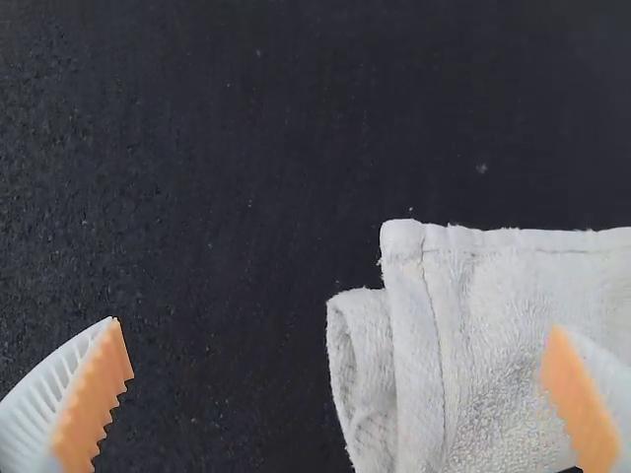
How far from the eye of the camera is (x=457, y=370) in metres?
0.17

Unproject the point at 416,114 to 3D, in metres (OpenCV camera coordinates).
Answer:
(0.030, -0.051, 0.205)

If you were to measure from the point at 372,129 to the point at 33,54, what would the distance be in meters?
0.15

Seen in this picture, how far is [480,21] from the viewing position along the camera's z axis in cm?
21.9

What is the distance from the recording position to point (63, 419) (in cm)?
8.7

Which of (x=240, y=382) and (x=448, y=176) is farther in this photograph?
(x=448, y=176)

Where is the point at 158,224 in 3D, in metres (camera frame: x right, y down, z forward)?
(-0.063, -0.008, 0.180)

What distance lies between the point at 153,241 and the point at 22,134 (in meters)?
0.07

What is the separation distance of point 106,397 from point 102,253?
8.0cm

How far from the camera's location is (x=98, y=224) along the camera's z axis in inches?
6.90

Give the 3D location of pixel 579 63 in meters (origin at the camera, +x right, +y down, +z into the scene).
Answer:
(0.117, -0.089, 0.228)

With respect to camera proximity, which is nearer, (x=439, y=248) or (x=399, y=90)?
(x=439, y=248)

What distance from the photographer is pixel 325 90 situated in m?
0.20

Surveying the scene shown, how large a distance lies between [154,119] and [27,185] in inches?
2.22

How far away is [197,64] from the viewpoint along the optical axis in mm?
191

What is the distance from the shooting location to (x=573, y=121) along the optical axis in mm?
221

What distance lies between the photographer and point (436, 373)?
0.539 ft

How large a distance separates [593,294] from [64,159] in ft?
0.68

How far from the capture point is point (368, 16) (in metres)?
0.21

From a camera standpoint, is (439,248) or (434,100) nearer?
(439,248)
